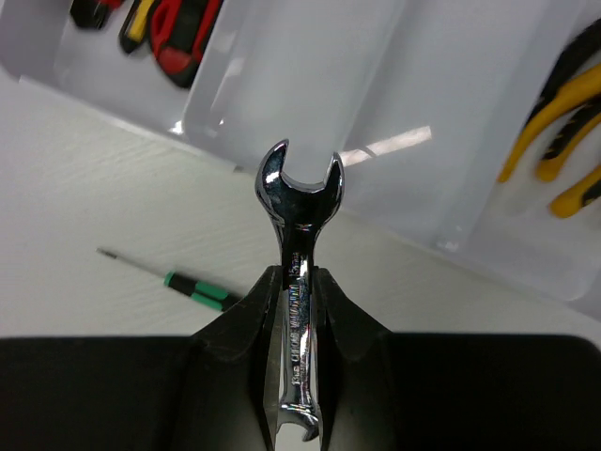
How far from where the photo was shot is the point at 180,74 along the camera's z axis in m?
0.20

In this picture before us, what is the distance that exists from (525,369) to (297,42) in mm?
214

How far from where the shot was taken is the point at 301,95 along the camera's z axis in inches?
8.45

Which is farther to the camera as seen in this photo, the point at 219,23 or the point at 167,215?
the point at 167,215

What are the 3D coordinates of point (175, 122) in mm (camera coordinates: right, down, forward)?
(-73, -61, 220)

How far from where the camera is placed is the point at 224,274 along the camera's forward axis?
23.4 centimetres

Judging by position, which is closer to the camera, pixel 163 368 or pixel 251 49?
pixel 163 368

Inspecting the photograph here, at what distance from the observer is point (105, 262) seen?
0.23 m

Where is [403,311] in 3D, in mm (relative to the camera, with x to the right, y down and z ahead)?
(67, 55, 234)

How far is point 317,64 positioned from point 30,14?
0.503ft

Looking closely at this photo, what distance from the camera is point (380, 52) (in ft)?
0.69

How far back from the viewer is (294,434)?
0.815 feet

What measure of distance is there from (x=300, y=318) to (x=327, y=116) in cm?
12.9

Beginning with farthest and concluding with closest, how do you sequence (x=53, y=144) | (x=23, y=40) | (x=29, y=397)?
(x=53, y=144) → (x=23, y=40) → (x=29, y=397)

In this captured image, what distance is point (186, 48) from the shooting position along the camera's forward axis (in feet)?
0.65

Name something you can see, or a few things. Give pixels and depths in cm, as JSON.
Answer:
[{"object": "silver wrench", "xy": [300, 188], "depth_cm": 12.9}]

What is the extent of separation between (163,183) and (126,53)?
76 mm

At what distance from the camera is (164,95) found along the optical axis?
8.57 inches
